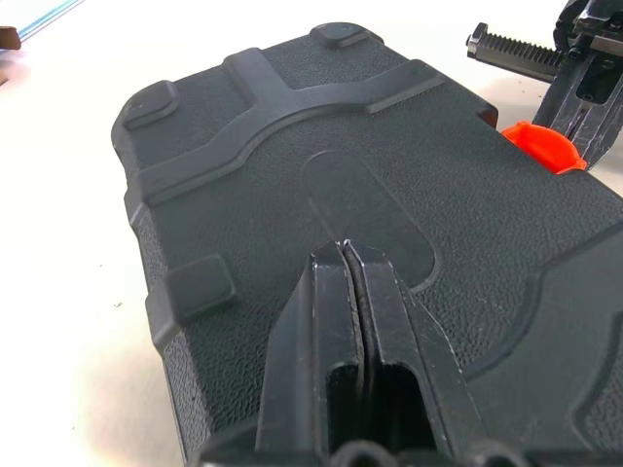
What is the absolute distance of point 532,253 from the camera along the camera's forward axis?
108 millimetres

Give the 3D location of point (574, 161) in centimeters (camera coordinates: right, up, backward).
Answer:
(8.5, 2.3, -12.4)

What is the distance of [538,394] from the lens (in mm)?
85

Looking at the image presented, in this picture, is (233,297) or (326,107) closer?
(233,297)

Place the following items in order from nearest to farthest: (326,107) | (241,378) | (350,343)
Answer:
(350,343)
(241,378)
(326,107)

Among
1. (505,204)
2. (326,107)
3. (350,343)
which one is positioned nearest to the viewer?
(350,343)

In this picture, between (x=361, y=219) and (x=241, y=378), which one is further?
(x=361, y=219)

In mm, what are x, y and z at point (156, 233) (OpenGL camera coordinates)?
(-51, 0, -127)

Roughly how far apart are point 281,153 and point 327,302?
0.286ft

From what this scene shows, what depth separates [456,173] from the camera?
128 mm

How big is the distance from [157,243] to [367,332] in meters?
0.086

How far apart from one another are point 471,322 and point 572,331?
0.023 meters

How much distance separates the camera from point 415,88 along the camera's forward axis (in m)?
0.153

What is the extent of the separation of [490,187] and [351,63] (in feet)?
0.274

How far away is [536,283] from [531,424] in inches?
1.46

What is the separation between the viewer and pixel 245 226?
126mm

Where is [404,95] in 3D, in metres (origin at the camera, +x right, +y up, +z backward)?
(0.036, 0.055, -0.151)

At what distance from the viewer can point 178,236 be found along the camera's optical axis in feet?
0.411

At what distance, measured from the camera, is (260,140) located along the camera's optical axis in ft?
0.477

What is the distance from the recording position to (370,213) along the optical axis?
123 mm

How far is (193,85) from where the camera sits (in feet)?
0.583

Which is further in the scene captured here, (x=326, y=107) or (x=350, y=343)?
(x=326, y=107)

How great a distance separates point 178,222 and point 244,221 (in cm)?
2.3
